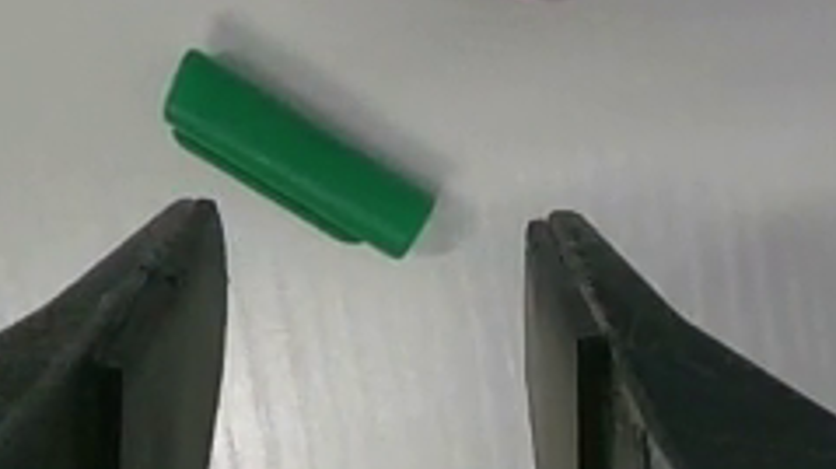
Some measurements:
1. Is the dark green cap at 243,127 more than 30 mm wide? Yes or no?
No.
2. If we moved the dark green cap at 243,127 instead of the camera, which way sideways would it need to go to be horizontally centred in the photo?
Right.
